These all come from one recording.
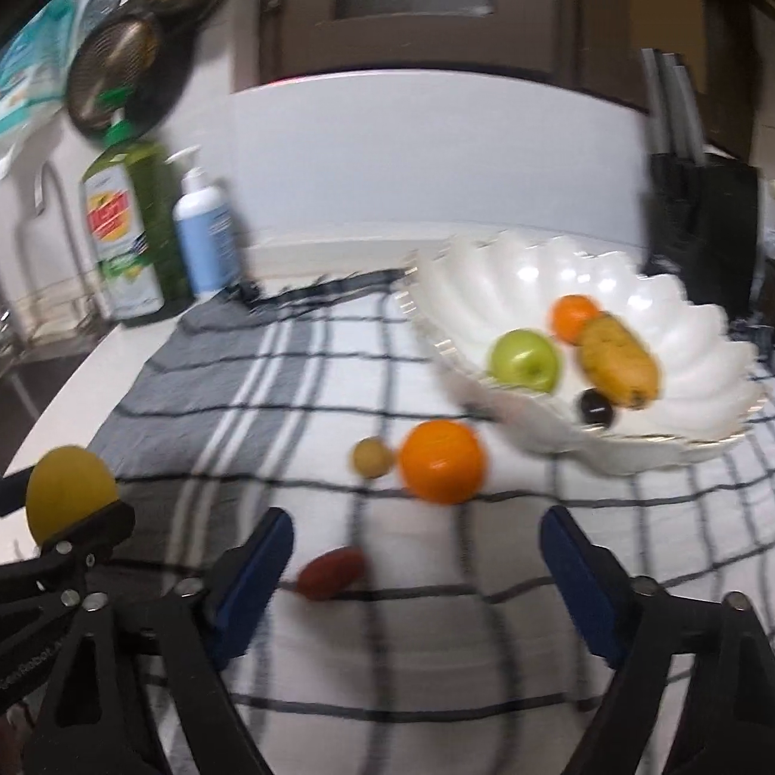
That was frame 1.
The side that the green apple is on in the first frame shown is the right.
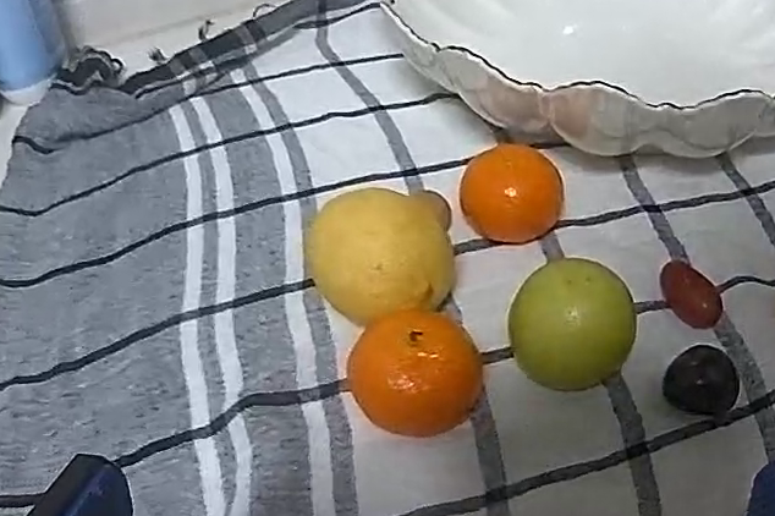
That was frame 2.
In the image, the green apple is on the right.
